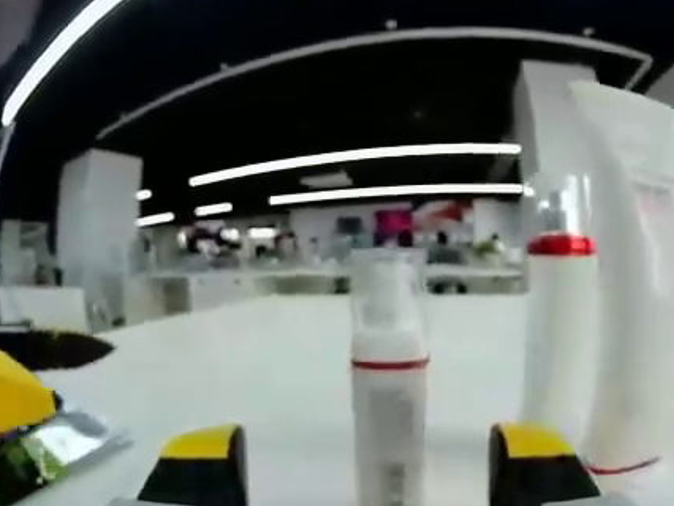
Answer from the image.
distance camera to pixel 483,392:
10.2 inches.
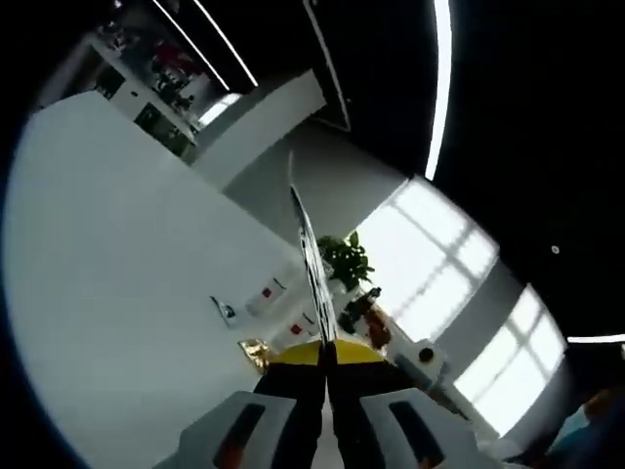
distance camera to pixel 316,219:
107.2 inches.
